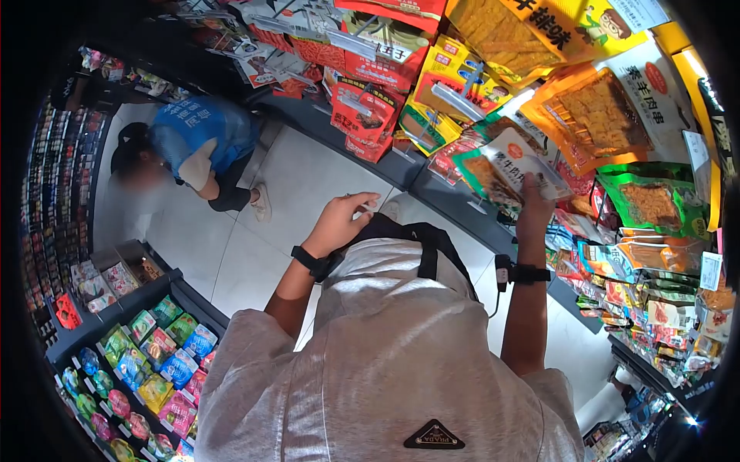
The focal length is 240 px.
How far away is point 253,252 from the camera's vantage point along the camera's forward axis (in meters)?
1.396

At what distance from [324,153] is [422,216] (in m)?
0.731

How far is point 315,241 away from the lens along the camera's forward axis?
39.6 centimetres

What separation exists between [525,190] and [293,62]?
2.669ft

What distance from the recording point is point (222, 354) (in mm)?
226

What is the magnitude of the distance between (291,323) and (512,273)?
40.6cm

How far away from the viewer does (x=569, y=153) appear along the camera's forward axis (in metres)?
0.278

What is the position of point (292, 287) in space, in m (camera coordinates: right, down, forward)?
(-0.147, 0.088, 0.370)

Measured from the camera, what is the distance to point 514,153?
0.334 metres

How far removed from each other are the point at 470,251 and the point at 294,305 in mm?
1661

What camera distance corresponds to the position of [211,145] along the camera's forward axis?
72.0 cm

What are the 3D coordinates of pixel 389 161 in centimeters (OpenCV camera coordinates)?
(4.3, -36.1, 112.9)

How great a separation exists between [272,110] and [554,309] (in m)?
2.638

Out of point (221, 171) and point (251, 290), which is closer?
point (221, 171)

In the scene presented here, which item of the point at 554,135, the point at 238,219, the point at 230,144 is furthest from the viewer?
the point at 238,219

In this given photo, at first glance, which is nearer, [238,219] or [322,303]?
[322,303]

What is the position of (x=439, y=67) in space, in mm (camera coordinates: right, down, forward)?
(107, -306, 345)

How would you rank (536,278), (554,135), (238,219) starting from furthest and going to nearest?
1. (238,219)
2. (536,278)
3. (554,135)

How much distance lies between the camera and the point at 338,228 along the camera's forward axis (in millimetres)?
400

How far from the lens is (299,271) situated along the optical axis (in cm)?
37.9

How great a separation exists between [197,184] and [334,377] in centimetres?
93.2

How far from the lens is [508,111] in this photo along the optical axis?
1.228 ft

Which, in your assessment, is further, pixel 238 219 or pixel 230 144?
pixel 238 219
